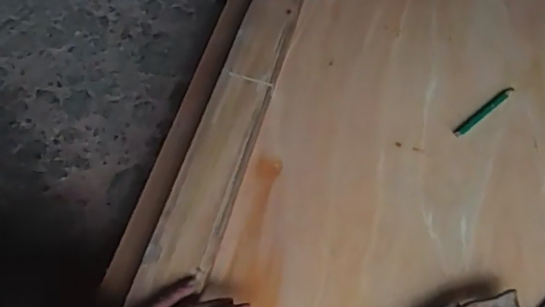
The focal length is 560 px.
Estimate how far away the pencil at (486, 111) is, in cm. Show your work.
Opposite edges: (455, 135), (512, 87)
Physical span across the view ≈ 11.3 cm
Span in pixels = √((512 - 455)² + (135 - 87)²) = 75 px
Distance from the camera = focal length × physical span / span in pixels = 560 × 11.3 / 75 = 84.4 cm
